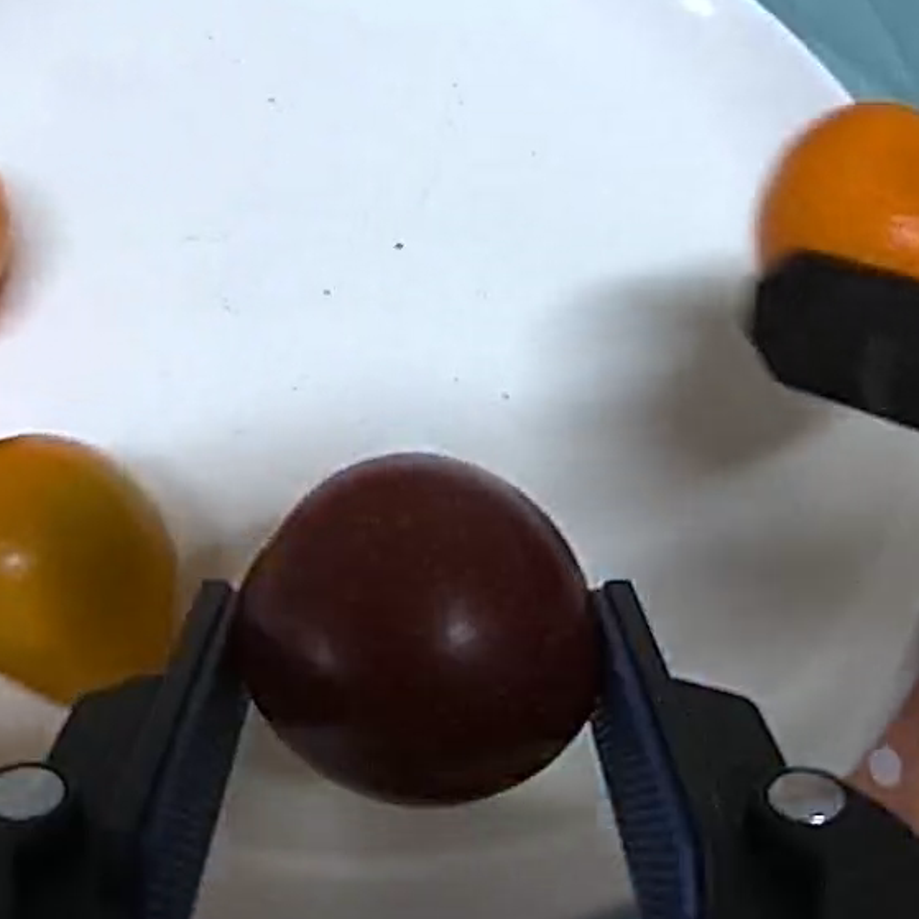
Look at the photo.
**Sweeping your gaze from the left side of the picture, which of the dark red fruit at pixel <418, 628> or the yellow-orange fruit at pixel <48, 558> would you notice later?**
the dark red fruit

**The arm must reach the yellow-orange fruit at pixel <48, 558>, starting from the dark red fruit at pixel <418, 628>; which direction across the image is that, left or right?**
left

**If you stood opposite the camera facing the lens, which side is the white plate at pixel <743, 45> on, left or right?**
left

